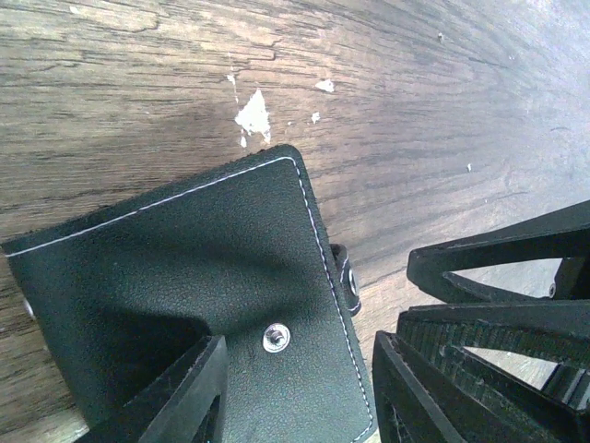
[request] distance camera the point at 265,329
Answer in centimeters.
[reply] 10.2 cm
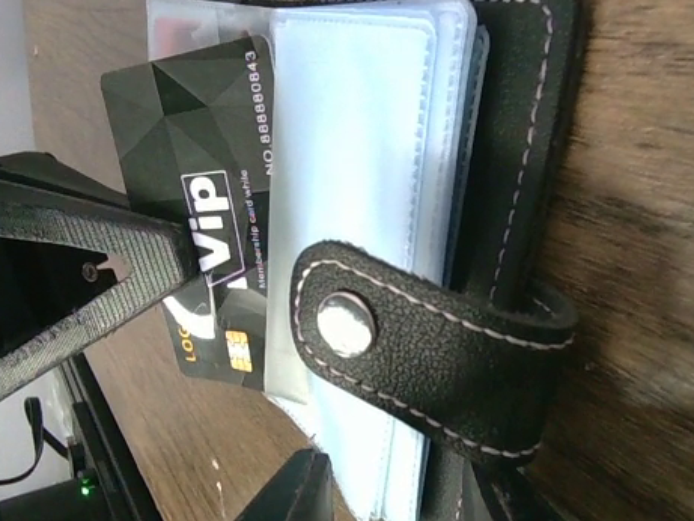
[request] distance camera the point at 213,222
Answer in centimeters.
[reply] 15.1 cm
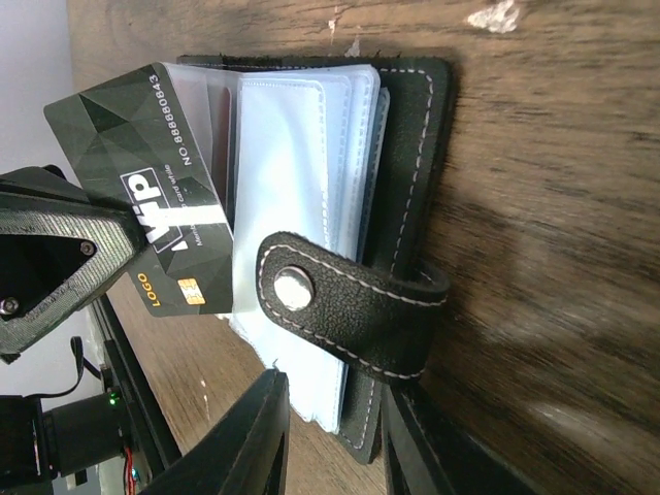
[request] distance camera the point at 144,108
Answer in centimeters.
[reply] 12.2 cm
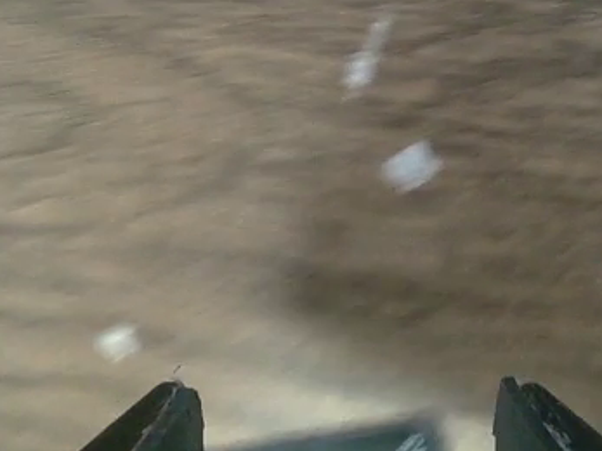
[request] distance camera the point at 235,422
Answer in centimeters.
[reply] 12.1 cm
